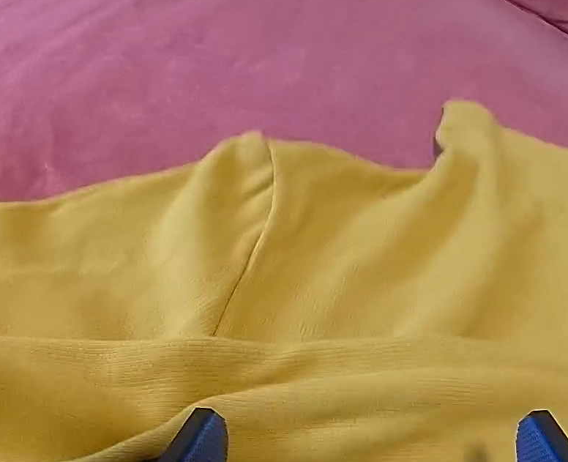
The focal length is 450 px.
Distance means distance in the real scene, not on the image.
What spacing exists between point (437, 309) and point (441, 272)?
20mm

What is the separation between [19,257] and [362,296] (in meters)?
0.121

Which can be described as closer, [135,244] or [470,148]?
[135,244]

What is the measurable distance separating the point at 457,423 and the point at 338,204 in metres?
0.095

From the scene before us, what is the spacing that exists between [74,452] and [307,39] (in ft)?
1.328

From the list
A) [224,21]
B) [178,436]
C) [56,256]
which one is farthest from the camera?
[224,21]

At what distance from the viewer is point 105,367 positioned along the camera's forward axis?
0.111m

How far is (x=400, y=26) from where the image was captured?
51.9 centimetres

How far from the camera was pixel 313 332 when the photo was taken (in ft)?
0.459

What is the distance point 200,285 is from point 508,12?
40.29 inches

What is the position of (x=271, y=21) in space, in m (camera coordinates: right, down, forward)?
(-0.021, -0.214, 0.429)

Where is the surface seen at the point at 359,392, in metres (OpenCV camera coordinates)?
(0.020, 0.044, 0.117)

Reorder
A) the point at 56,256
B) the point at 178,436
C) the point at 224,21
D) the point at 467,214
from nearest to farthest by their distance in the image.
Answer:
the point at 178,436 → the point at 56,256 → the point at 467,214 → the point at 224,21

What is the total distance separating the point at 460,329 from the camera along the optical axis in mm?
150

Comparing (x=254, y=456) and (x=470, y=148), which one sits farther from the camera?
(x=470, y=148)

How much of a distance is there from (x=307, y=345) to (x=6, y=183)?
7.44 inches

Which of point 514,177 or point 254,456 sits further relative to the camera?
point 514,177

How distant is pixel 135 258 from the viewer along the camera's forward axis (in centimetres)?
14.8

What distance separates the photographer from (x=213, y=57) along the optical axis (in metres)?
0.346

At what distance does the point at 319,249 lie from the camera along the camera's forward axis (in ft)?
0.533

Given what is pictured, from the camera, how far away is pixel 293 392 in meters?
0.114

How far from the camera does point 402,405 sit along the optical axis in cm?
11.8

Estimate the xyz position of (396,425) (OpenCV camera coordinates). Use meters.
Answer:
(0.030, 0.054, 0.115)
